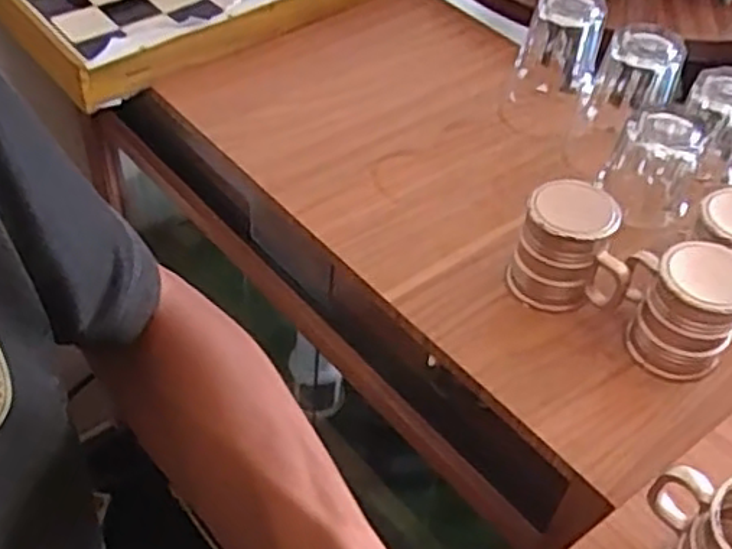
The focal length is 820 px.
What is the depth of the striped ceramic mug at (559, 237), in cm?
70.2
